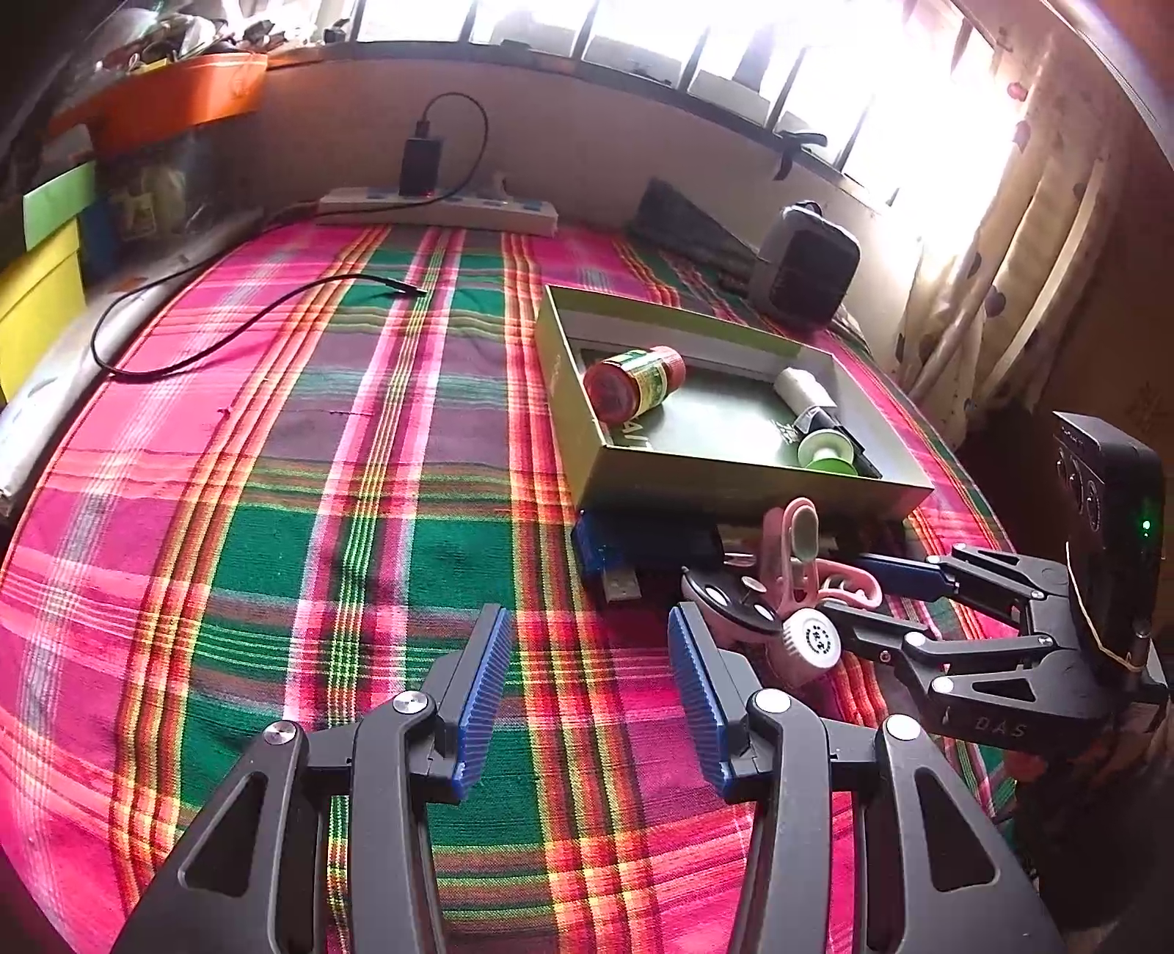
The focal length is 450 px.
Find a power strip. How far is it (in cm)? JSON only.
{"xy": [441, 210], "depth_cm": 37.1}
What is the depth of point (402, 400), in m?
0.200
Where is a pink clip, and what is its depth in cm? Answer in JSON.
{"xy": [797, 558], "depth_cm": 16.4}
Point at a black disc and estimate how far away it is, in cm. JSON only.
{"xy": [727, 599], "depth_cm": 15.1}
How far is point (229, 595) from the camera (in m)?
0.117
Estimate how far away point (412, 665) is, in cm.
12.6
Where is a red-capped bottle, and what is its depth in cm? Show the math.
Location: (635, 382)
Endpoints: (624, 353), (650, 410)
Apparent size = √((650 - 624)² + (410 - 353)²) = 63 px
Physical size ≈ 3.0 cm
Depth = focal length · physical size / apparent size = 450 · 3.0 / 63 = 21.4 cm
